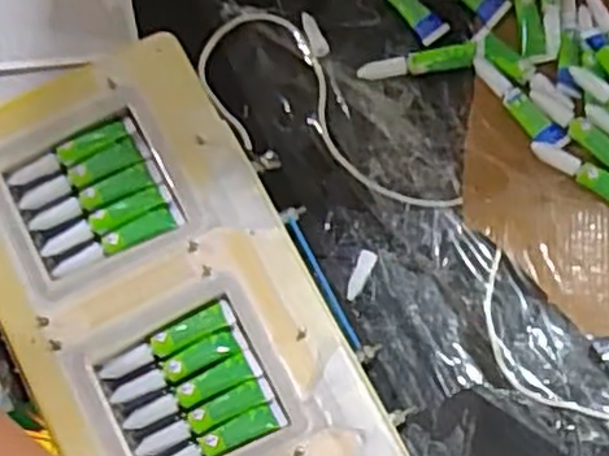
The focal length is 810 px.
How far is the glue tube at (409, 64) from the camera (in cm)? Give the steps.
Opposite edges: (356, 75), (476, 53)
Physical size ≈ 8.0 cm
Size in the image = sqrt((476 - 356)^2 + (75 - 53)^2) = 122 px
Distance = focal length * physical size / size in the image = 810 * 8.0 / 122 = 53.1 cm
